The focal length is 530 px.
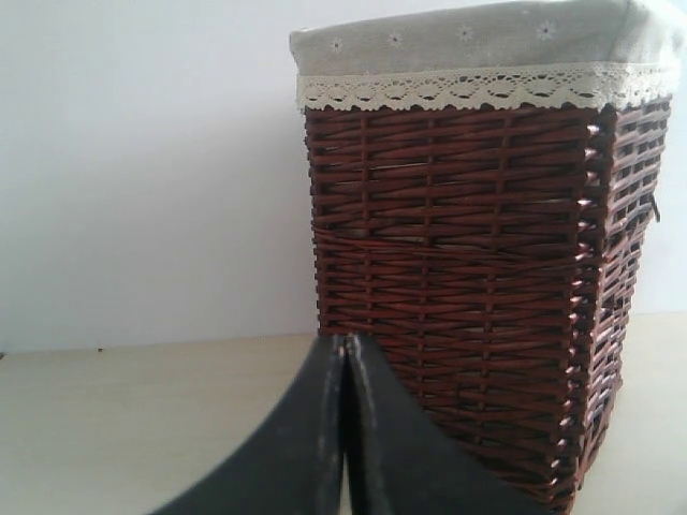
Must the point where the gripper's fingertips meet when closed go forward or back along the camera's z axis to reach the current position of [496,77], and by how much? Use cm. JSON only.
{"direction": "forward", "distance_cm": 20.0}

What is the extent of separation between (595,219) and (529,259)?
45mm

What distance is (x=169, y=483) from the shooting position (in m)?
0.446

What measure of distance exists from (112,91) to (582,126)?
497 millimetres

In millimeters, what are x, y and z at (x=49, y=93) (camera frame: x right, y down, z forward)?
(-322, -154, 590)

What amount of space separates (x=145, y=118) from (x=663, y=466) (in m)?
0.614

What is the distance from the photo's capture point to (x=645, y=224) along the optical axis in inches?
17.07

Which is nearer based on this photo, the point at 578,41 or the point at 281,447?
the point at 281,447

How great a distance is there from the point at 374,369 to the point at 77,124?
606 millimetres

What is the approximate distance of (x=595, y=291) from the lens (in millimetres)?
337

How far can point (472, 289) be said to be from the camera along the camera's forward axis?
36.9 cm

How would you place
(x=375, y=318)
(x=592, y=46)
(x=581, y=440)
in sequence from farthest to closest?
(x=375, y=318) > (x=581, y=440) > (x=592, y=46)

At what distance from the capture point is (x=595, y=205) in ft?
1.066

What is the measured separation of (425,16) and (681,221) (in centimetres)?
53.6

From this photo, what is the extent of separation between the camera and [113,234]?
644 millimetres

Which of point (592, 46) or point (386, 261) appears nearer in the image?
point (592, 46)

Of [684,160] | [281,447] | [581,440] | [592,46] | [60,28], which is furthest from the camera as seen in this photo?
[684,160]

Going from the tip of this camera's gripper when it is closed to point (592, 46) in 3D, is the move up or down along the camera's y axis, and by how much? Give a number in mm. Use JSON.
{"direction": "up", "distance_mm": 134}

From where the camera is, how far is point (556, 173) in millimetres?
321

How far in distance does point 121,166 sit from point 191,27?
7.02 inches

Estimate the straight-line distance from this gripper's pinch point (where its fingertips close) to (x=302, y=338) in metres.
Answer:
0.592

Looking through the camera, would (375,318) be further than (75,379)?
No

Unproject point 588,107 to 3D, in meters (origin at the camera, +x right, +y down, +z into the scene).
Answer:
(0.139, -0.071, 0.300)

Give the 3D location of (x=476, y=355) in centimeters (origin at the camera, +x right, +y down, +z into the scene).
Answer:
(9.7, 8.8, 38.3)

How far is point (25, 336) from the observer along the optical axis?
67.7 centimetres

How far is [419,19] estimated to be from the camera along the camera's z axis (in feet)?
1.118

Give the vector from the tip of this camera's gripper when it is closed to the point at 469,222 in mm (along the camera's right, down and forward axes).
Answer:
(84, -39, 236)
